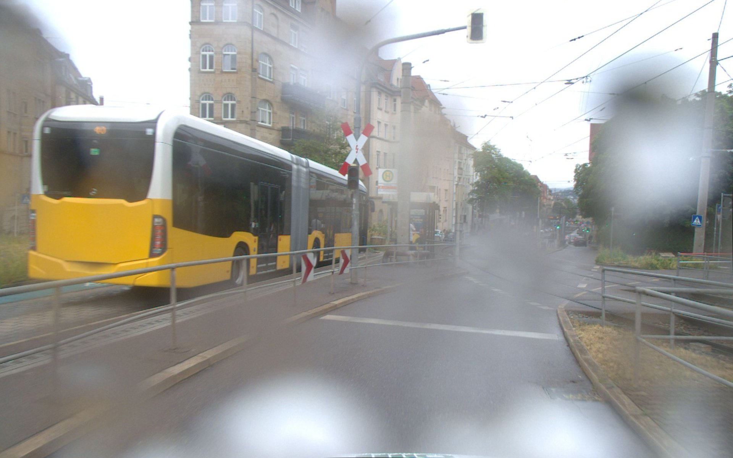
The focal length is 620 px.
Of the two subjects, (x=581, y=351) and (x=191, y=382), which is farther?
(x=581, y=351)

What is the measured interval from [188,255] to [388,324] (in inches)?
148

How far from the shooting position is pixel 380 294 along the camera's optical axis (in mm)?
14208

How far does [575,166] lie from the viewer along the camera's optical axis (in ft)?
248

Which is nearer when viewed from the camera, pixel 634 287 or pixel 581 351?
pixel 581 351

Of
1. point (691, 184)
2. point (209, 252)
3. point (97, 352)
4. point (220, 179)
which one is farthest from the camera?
point (691, 184)

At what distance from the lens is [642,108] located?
236 ft

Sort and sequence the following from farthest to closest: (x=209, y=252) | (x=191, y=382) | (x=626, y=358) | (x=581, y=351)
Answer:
(x=209, y=252)
(x=581, y=351)
(x=626, y=358)
(x=191, y=382)

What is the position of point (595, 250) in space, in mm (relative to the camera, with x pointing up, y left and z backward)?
(-1400, -12980, -35895)

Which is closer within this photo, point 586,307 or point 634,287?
point 586,307

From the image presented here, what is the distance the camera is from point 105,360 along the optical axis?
623 centimetres

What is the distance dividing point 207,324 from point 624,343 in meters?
5.79

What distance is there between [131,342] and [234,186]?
29.8 feet

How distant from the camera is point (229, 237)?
12470 millimetres

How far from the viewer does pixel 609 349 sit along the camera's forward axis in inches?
318

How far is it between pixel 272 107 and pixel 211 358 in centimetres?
4321

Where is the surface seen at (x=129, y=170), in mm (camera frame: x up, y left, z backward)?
(871, 4043, -10244)

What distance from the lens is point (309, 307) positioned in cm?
1105

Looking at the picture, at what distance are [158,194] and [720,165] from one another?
46.7 meters

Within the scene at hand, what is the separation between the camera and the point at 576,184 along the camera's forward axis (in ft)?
245

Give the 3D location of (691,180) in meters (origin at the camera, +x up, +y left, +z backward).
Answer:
(3.23, -24.02, -46.42)

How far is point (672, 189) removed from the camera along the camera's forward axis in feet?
154

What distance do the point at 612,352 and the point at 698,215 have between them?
30.2 m
